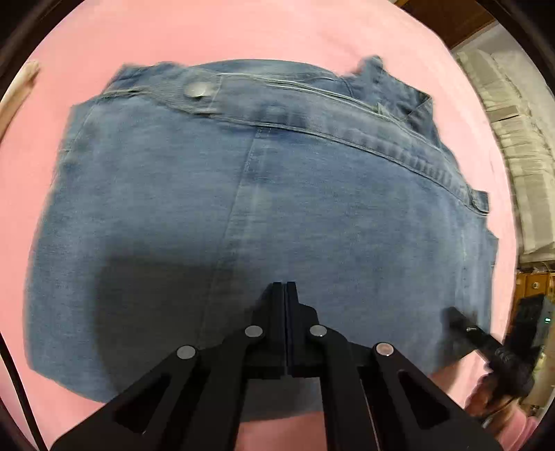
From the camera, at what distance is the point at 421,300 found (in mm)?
142

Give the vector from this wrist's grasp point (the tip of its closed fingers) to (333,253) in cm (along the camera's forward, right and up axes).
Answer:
(0.2, 3.5, 2.1)

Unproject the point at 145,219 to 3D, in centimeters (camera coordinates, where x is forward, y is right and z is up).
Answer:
(11.0, -8.0, 0.7)

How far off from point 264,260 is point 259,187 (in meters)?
0.045

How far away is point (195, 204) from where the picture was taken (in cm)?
11.9

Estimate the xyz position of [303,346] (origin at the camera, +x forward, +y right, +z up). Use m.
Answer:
(0.072, 0.009, -0.043)

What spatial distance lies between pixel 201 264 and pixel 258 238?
0.119 feet

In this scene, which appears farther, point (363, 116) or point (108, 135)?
point (363, 116)

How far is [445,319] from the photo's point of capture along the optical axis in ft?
0.479

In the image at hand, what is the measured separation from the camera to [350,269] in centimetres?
13.3

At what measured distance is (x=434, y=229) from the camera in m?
0.161

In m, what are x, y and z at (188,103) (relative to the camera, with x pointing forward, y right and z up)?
(0.127, -0.067, 0.096)

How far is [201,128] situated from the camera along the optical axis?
129 millimetres

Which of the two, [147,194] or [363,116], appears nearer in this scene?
[147,194]

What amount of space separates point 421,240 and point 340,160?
9.9 cm

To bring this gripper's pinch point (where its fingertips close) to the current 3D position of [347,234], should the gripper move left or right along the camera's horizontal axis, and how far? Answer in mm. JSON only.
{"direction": "right", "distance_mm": 46}

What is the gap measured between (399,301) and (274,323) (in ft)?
0.356

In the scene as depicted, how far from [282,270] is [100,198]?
13.1 cm

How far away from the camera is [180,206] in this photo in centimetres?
11.6

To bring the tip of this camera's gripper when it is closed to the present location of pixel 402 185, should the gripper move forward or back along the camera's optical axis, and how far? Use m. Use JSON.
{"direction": "forward", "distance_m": 0.030}

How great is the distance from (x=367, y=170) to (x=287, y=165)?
0.067 meters

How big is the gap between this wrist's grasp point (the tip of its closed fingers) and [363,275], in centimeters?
5.8

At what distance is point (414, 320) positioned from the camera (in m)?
0.137

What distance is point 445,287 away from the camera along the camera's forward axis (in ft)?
0.502
